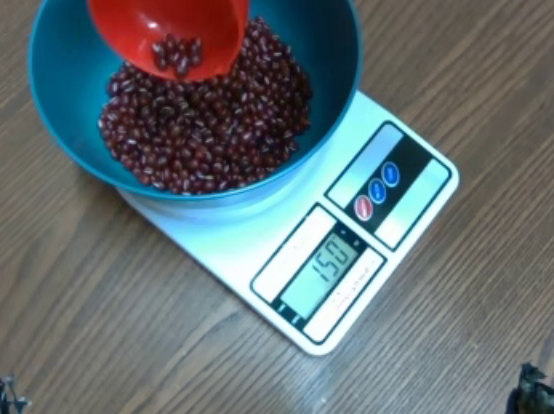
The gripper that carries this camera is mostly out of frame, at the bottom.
Q1. How much space is there between your fingertips and the scoop at (170, 3)? In centimetres, please.
A1. 17.2

Q2. Give the along-axis distance from the fingertip plane to the scale at (359, 243). In centimetres, please.
A2. 20.7

Q3. Tell me which way, left or right, the TCP should go for the scale at (359, 243).
A3. right

